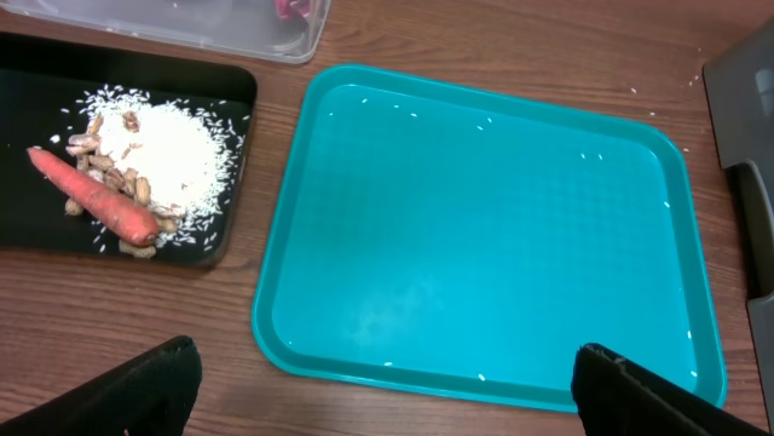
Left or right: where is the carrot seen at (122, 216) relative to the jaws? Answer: left
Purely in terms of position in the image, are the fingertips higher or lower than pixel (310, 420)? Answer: higher
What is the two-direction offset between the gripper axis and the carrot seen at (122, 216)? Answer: left by 7.9 inches, down by 2.2 inches
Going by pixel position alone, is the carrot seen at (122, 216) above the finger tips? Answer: yes
